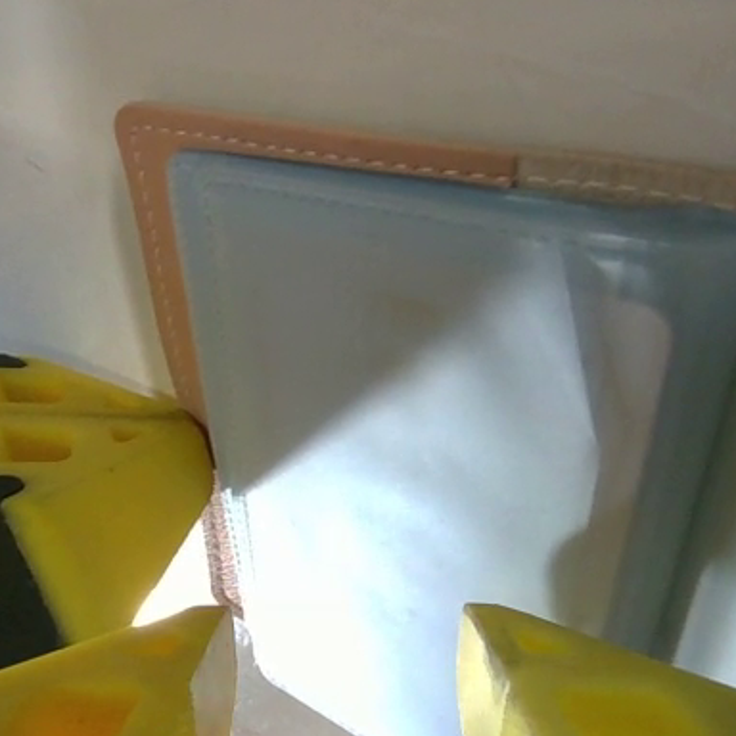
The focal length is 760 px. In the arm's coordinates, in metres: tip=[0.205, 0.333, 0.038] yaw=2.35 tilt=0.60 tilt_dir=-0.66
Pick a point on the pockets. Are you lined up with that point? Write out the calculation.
Pockets: pixel (380, 413)
Going straight down, the gripper lands at: (407, 572)
Offset right in the picture ≈ -0.004 m
Offset up in the picture ≈ 0.025 m
Picture right, in the arm's axes = (cos(yaw), sin(yaw)) = (cos(2.35), sin(2.35)) = (-0.703, 0.711)
Picture up, in the arm's axes = (-sin(yaw), cos(yaw)) = (-0.711, -0.703)
Move = offset right × picture right + offset up × picture up = -0.004 × (-0.703, 0.711) + 0.025 × (-0.711, -0.703) = (-0.015, -0.020) m
Goal = tip + move = (0.205, 0.333) + (-0.015, -0.020) = (0.190, 0.313) m
Length of the move = √((-0.015)² + (-0.020)²) = 0.025 m
Lined up (within 0.02 m)? 0.025 ≥ 0.02, so no
